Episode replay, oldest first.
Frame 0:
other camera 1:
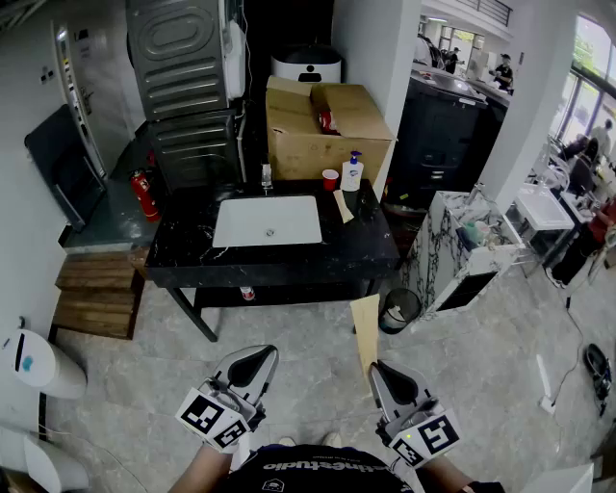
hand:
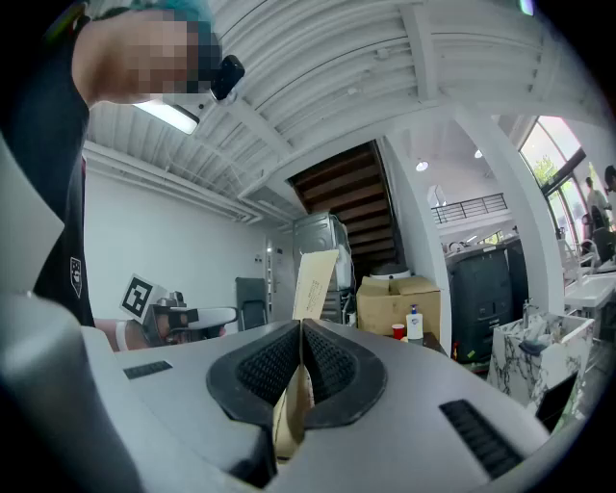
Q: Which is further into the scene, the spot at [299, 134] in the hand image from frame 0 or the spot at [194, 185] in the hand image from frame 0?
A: the spot at [194, 185] in the hand image from frame 0
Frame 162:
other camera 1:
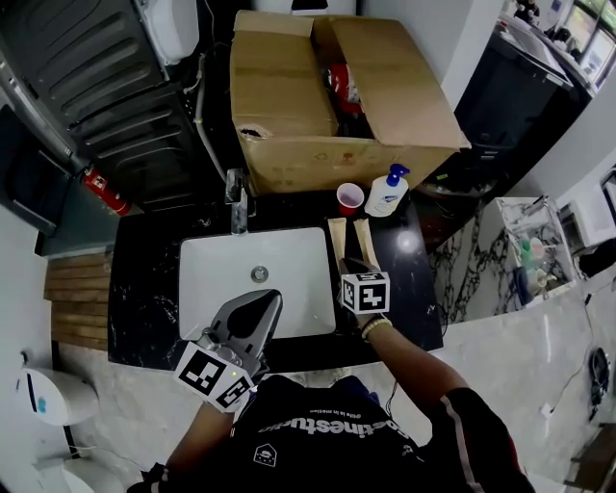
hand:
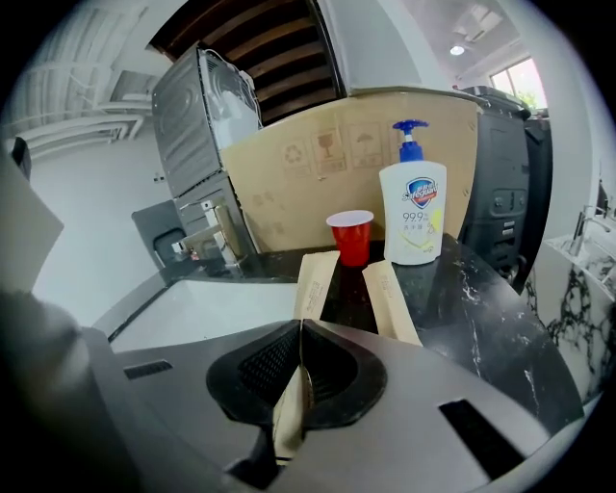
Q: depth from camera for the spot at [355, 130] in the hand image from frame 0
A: 1.21m
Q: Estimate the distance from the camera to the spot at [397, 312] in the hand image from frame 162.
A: 0.11m
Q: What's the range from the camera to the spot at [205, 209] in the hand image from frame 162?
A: 0.28m
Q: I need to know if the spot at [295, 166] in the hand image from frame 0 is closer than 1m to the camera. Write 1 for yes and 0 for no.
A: 0
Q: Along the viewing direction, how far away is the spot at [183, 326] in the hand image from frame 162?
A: 0.20m
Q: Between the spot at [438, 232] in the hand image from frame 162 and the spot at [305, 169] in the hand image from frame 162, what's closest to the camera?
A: the spot at [438, 232] in the hand image from frame 162
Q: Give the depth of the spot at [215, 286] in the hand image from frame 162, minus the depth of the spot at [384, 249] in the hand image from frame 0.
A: -2.24m
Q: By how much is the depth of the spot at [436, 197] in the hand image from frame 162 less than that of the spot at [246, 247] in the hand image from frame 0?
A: 2.55m
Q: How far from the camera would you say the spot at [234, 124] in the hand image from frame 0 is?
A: 1.21m
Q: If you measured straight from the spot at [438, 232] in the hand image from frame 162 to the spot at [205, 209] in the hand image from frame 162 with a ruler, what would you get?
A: 0.43m
